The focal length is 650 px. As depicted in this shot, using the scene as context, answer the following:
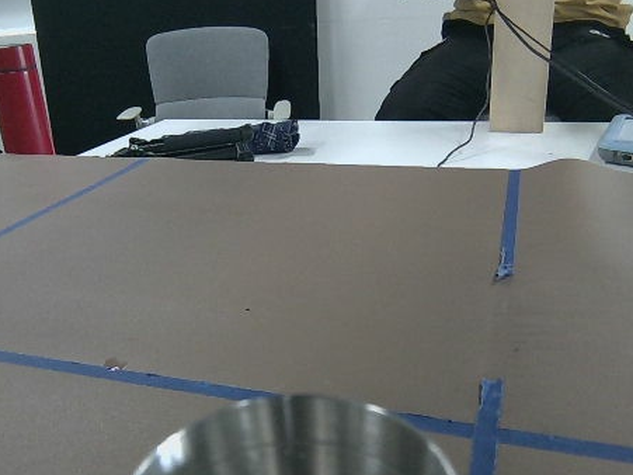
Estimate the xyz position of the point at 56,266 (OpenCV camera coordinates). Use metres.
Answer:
(-0.191, 0.021, 0.473)

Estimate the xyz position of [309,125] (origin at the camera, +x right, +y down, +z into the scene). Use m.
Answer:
(-0.015, -0.231, 1.364)

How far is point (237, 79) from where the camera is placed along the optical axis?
2.385 metres

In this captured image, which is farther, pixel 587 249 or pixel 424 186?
pixel 424 186

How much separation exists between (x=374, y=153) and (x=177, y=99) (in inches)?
57.92

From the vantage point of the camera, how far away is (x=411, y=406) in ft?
0.979

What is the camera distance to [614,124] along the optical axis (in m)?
1.088

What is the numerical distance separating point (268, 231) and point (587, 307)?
24.0 centimetres

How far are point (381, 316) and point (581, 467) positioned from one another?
0.145m

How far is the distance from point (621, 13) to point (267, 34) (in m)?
1.253

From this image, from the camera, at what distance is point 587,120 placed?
1.381 metres

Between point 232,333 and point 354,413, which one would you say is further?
point 232,333

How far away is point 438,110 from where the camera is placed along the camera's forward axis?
4.620 ft

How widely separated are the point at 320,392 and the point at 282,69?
223.3 cm

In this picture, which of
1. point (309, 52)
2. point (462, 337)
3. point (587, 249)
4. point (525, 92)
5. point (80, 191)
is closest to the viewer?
point (462, 337)

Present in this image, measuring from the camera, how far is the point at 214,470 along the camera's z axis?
0.365ft

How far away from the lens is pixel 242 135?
1068 mm

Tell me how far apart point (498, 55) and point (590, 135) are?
210 mm

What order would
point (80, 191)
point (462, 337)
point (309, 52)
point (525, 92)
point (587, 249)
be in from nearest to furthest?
point (462, 337)
point (587, 249)
point (80, 191)
point (525, 92)
point (309, 52)

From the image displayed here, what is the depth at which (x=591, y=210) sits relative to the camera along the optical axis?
524 mm

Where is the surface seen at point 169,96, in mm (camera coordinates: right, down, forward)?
(-542, -518, 2402)

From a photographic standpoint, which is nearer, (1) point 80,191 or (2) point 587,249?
(2) point 587,249

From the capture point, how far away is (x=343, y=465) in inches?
4.53
